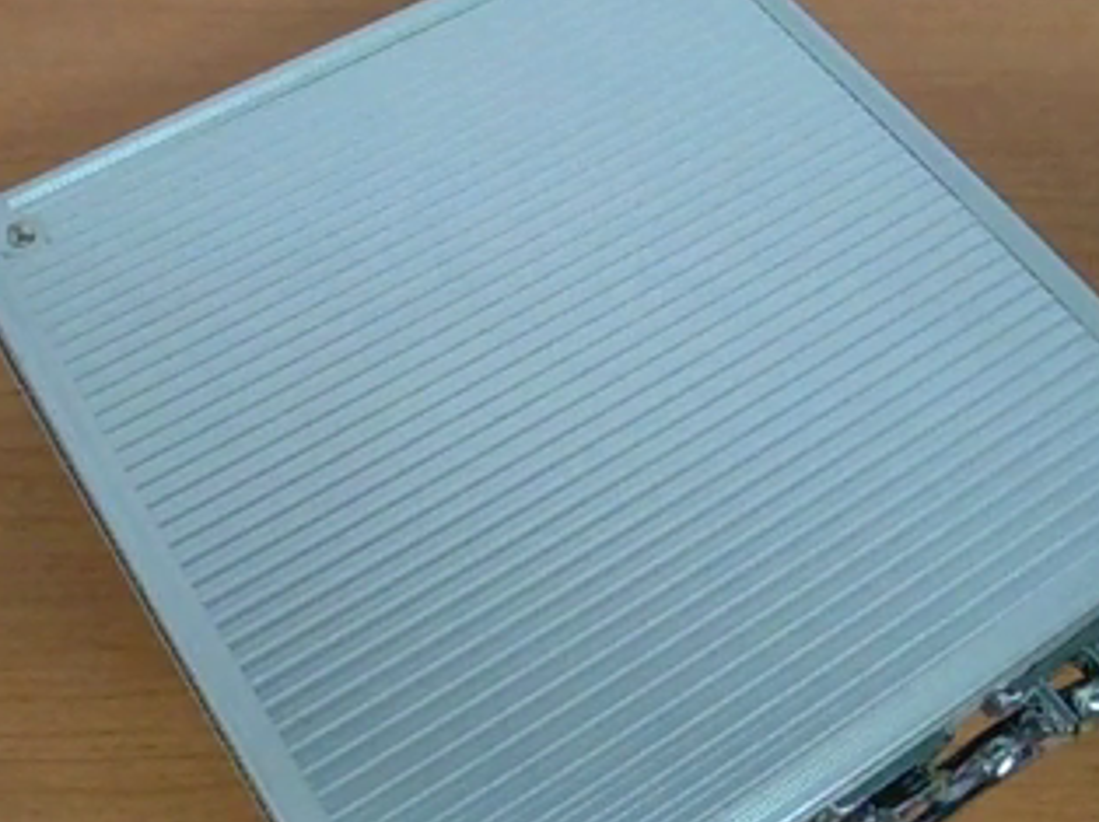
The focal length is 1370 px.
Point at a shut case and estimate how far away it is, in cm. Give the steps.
Pixel: (593, 473)
Edge pixels: (195, 687), (1013, 214)
Size in pixels = √((1013 − 195)² + (687 − 214)²) = 945 px
Physical size ≈ 20.1 cm
Depth = focal length × physical size / size in pixels = 1370 × 20.1 / 945 = 29.1 cm
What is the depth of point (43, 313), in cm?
28.8
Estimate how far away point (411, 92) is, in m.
0.314
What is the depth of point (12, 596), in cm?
33.3
